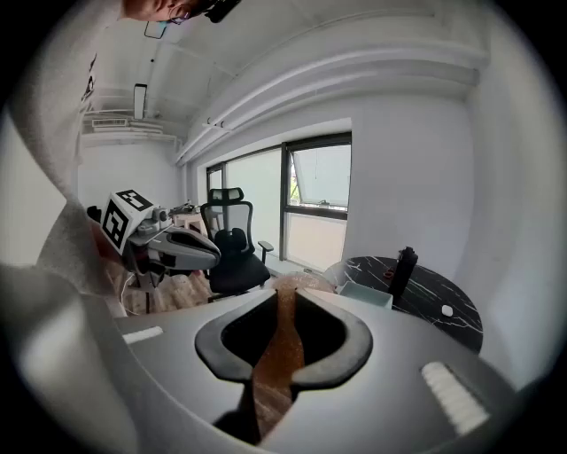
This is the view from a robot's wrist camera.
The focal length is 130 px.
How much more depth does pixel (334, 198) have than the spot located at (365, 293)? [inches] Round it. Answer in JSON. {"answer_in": 43}
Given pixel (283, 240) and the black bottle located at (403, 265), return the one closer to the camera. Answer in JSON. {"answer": "black bottle located at (403, 265)"}
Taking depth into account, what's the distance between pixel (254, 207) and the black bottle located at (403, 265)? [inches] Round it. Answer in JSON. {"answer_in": 83}
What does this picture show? A fisheye view of a white-walled room with a gripper in the foreground, a black office chair near a window, a dark marbled round table on the right, and a device with black-and-white markers on the left.
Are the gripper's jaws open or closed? Open
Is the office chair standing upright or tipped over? Standing upright
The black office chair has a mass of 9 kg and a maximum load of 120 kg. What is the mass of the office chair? 9 kg
